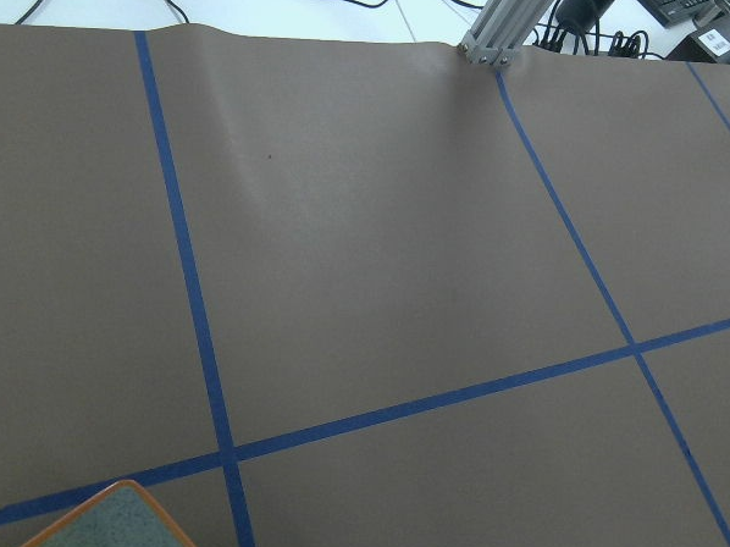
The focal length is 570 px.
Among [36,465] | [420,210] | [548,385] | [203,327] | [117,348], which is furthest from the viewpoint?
[420,210]

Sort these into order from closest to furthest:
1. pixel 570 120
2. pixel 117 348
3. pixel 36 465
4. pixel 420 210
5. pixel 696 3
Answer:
pixel 36 465 → pixel 117 348 → pixel 420 210 → pixel 570 120 → pixel 696 3

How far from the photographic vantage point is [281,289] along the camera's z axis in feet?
1.491

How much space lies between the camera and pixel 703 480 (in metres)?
0.514

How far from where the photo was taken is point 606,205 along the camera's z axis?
0.645 metres

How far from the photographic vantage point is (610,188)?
2.173ft

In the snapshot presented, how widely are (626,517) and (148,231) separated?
45.1 cm

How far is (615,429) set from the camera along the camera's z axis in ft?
1.660

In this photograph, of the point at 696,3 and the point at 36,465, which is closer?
the point at 36,465

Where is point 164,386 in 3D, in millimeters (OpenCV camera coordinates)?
(-138, 78, 389)

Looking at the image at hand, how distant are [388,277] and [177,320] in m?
0.181

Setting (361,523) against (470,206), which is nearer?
(361,523)

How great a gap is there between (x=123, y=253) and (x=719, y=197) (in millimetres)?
714

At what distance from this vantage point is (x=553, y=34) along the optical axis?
93.5cm

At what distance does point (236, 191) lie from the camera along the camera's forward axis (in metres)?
0.482

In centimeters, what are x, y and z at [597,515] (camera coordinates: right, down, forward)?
(18.8, 19.6, 46.0)

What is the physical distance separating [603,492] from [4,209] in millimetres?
517

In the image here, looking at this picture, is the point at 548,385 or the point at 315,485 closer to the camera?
the point at 315,485

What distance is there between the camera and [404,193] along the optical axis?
21.56 inches

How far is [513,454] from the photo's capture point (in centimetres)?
45.9

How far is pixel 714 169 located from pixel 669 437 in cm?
42.0

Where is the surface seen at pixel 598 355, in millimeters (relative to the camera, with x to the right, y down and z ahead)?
(221, 78, 539)

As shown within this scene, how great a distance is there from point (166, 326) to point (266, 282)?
84 mm
